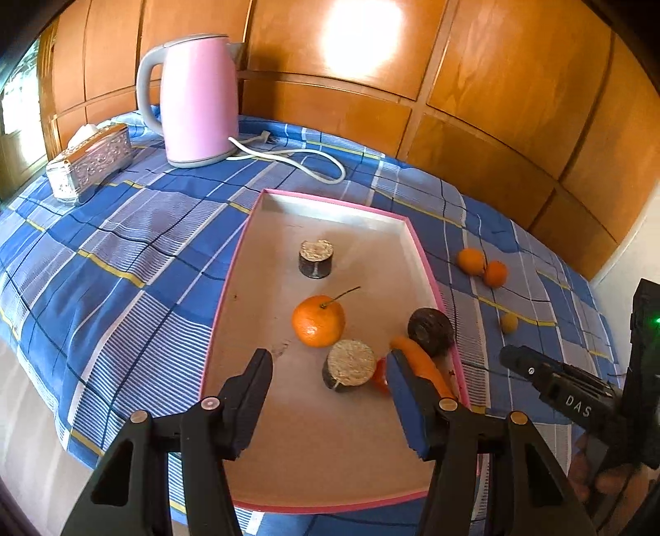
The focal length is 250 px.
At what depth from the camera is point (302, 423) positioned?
0.156 m

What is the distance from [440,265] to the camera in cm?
31.2

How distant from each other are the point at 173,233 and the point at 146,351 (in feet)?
0.473

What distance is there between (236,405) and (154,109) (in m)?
0.761

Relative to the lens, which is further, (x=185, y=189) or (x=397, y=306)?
(x=185, y=189)

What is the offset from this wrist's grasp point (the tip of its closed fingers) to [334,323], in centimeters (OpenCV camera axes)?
(0.5, -0.9, 4.9)

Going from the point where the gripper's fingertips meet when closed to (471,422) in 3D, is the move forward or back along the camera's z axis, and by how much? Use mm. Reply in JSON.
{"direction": "back", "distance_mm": 66}

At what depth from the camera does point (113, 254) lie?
212 mm

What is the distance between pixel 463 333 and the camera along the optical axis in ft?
0.794

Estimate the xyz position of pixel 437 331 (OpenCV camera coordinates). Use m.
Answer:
(0.089, 0.036, 0.190)

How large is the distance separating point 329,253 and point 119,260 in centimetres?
23.2

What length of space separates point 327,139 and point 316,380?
475 mm

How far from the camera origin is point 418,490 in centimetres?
12.8

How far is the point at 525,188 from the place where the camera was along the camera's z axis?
0.422 meters

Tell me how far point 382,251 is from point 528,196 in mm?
467

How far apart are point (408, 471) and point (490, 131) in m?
0.577

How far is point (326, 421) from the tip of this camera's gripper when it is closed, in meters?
0.066

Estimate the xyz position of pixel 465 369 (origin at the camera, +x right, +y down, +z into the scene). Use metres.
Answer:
(0.134, 0.080, 0.212)

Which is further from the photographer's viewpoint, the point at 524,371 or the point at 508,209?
the point at 508,209

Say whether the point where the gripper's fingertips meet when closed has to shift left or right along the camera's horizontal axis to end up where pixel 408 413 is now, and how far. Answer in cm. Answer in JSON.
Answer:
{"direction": "right", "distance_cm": 3.0}

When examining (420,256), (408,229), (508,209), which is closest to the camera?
(420,256)

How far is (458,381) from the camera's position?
174 mm

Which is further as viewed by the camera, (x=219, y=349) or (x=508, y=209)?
(x=508, y=209)

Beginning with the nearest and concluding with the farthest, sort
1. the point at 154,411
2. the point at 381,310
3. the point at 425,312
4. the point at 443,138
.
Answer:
the point at 154,411 → the point at 425,312 → the point at 381,310 → the point at 443,138

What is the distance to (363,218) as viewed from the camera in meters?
0.308

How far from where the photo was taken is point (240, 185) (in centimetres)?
33.0

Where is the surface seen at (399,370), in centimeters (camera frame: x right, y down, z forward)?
(3.0, 3.4, 9.8)
